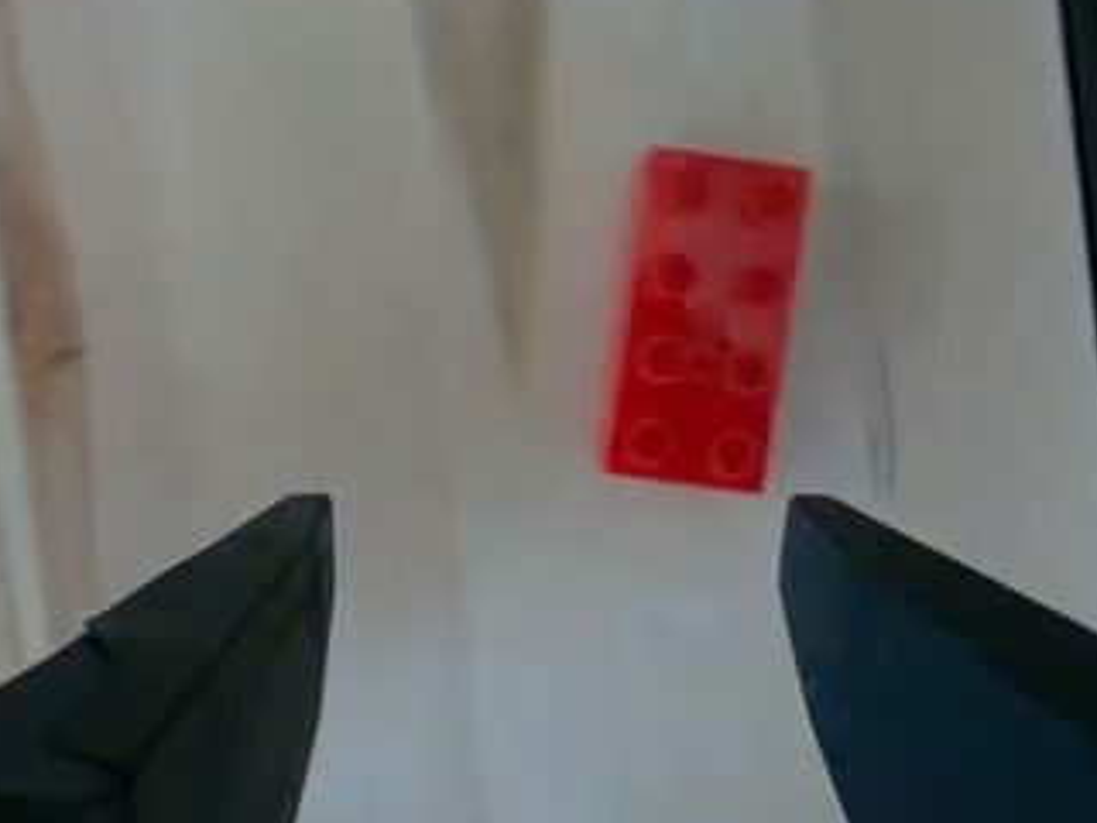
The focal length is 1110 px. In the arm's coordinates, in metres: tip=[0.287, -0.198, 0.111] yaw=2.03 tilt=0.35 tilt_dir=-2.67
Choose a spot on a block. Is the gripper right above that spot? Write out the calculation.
Block: pixel (707, 320)
Where the gripper would land: (528, 449)
Error right in the picture: about 0.033 m
Error up in the picture: about 0.027 m
Picture right, in the arm's axes = (cos(yaw), sin(yaw)) = (cos(2.03), sin(2.03)) = (-0.443, 0.896)
Picture up, in the arm's axes = (-sin(yaw), cos(yaw)) = (-0.896, -0.443)
Move = error right * picture right + error up * picture up = 0.033 * (-0.443, 0.896) + 0.027 * (-0.896, -0.443) = (-0.039, 0.018) m
Goal = tip + move = (0.287, -0.198) + (-0.039, 0.018) = (0.248, -0.180) m
Length of the move = sqrt((-0.039)^2 + 0.018^2) = 0.043 m
Lined up (within 0.02 m)? 0.043 >= 0.02, so no
